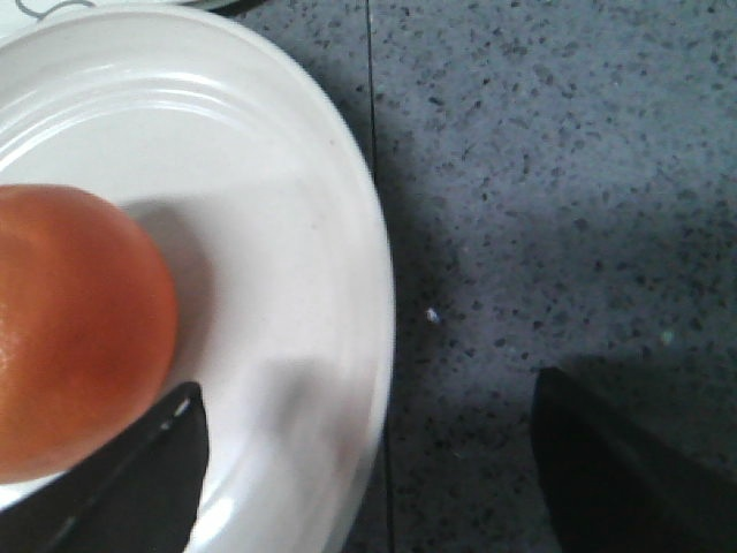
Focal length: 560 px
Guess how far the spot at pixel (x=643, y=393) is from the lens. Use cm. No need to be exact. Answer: About 12 centimetres.
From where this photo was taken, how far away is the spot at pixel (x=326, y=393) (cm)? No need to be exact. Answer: About 13 centimetres.
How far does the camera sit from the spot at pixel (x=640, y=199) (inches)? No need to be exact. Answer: About 5 inches.
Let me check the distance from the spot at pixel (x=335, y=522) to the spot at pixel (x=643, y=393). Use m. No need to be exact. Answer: About 0.07 metres.
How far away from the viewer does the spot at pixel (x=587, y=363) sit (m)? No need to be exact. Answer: About 0.13 metres.
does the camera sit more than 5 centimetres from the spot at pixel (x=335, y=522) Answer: Yes.
